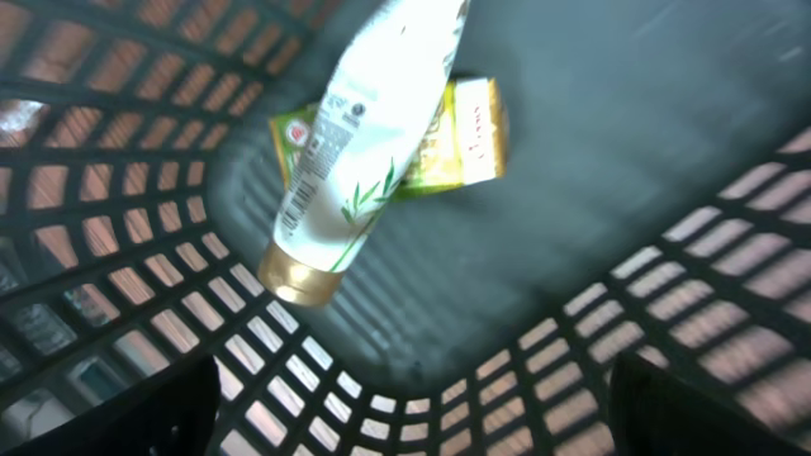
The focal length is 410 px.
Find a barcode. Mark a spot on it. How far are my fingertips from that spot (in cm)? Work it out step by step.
Where the fingertips would meet: pixel (403, 376), depth ≈ 9.5 cm
Barcode: pixel (306, 191), depth ≈ 22.3 cm
Forward = object depth − fingertip depth = 22.3 − 9.5 = 12.8 cm
Right of the fingertips ≈ -5.4 cm
Down from the fingertips ≈ -5.5 cm
Straight-line distance = √(forward² + right² + down²) = √(12.8² + (-5.4)² + (-5.5)²) = 14.9 cm
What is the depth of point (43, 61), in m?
0.149
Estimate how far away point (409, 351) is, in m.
0.309
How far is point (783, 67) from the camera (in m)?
0.231
